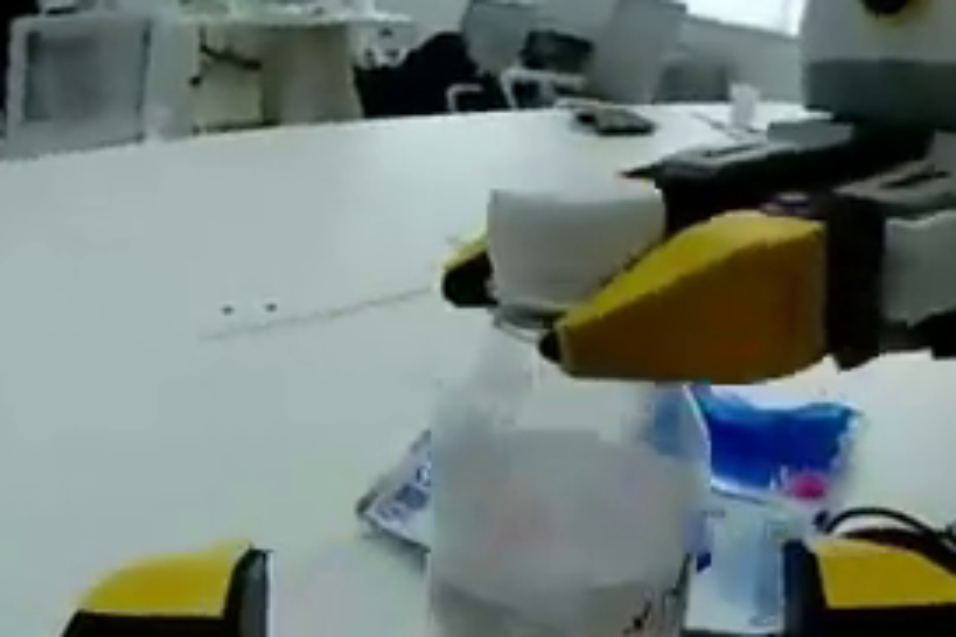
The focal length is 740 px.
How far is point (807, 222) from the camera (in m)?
0.120
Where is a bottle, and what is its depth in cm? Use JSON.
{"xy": [565, 481], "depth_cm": 12.0}
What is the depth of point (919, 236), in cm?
12.4
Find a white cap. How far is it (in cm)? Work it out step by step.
Location: (558, 243)
Edge pixels: (492, 253), (659, 238)
Size in the image = √((659 - 492)² + (253 - 238)²) = 168 px
Actual size ≈ 2.9 cm
Depth = focal length · actual size / size in the image = 740 · 2.9 / 168 = 12.8 cm
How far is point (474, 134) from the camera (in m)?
1.191
